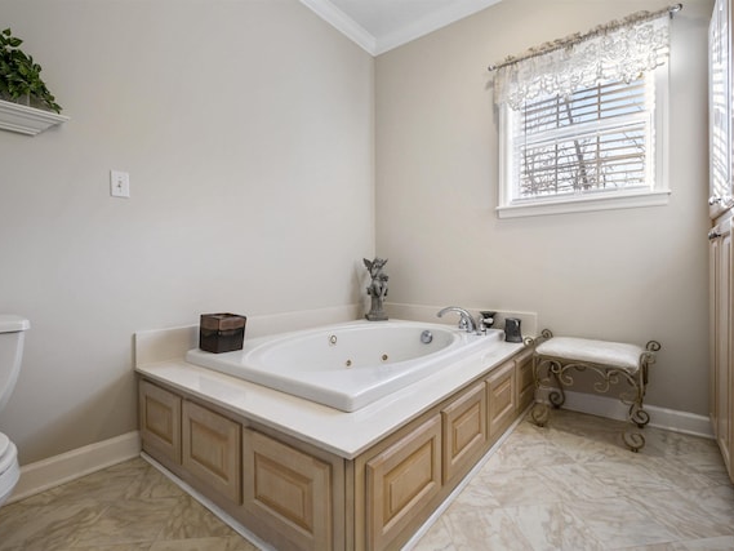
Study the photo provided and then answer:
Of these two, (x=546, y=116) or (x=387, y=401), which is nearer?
(x=387, y=401)

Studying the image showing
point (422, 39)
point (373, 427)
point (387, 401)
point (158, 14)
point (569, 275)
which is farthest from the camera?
point (422, 39)

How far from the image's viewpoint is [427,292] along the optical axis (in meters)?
2.84

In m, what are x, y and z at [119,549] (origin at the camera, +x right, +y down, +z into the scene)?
(-0.80, 0.89, 1.21)

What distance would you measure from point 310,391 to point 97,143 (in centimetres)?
146

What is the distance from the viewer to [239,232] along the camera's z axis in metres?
2.19

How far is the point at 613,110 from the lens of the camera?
2120 mm

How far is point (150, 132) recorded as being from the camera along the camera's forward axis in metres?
1.84

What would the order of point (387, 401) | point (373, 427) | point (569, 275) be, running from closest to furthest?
point (373, 427), point (387, 401), point (569, 275)

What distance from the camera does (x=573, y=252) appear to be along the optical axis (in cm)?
221

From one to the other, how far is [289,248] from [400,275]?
0.97 m

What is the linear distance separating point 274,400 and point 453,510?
2.57 feet

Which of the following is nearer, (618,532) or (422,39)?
(618,532)

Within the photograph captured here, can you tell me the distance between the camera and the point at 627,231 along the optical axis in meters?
2.04

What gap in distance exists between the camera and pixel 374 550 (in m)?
1.03

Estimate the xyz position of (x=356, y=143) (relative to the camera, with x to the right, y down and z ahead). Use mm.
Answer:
(-79, -1065, 2971)

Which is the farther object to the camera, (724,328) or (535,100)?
(535,100)

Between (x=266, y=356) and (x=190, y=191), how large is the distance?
976mm

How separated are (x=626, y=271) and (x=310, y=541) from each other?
2.07m

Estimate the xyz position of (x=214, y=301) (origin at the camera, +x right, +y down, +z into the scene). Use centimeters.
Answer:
(-85, 15, 208)

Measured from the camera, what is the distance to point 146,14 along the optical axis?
182 centimetres

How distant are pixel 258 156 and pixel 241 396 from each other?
1.52m

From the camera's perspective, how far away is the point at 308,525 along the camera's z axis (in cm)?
107
